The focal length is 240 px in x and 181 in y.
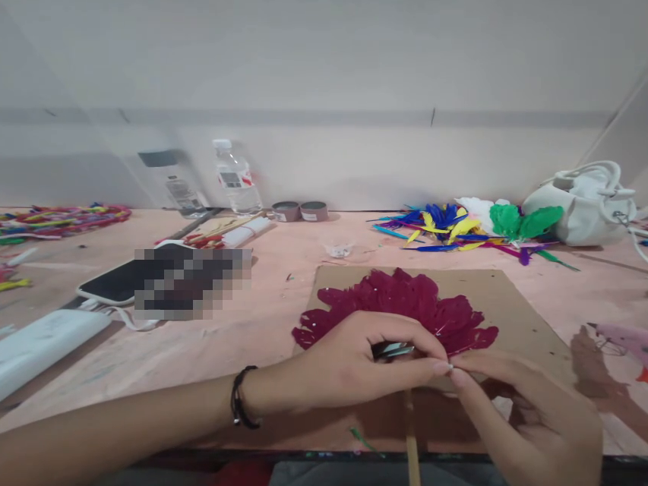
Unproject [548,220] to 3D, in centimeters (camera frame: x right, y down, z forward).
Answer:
(44.2, -6.0, 40.4)

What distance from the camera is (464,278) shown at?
0.363 meters

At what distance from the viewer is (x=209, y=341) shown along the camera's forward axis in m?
0.323

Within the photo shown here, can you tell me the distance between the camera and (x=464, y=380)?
15.3 centimetres

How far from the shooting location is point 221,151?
0.546 m

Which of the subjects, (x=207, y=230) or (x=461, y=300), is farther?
(x=207, y=230)

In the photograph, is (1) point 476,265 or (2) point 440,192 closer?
(1) point 476,265

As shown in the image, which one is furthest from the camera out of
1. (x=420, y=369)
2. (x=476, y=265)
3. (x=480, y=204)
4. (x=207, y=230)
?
(x=207, y=230)

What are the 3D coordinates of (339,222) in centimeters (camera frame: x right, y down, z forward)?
(4.2, -6.5, 59.2)

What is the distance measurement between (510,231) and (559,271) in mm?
132

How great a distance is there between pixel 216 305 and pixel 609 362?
518mm

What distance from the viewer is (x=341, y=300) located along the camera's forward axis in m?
0.345

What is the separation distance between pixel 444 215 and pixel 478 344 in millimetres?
388

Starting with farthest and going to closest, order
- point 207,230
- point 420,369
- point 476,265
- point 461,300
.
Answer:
point 207,230
point 476,265
point 461,300
point 420,369

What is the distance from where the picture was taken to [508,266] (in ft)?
1.249

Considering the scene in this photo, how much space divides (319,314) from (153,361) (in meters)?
0.186

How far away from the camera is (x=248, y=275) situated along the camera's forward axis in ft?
1.449

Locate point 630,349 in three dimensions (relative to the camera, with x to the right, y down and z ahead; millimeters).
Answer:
(310, 144, 190)

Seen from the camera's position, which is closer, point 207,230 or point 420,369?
point 420,369

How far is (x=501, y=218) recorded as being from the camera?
46.3 centimetres

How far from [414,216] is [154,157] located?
22.77 inches

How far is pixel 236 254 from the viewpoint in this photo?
43.1 centimetres

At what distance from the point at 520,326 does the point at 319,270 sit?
312 mm
